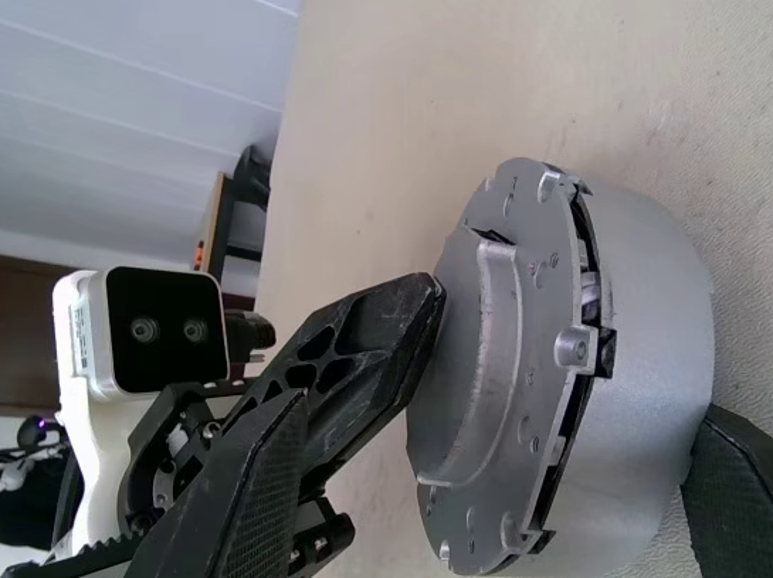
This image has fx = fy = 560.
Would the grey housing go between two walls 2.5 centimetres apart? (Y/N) N
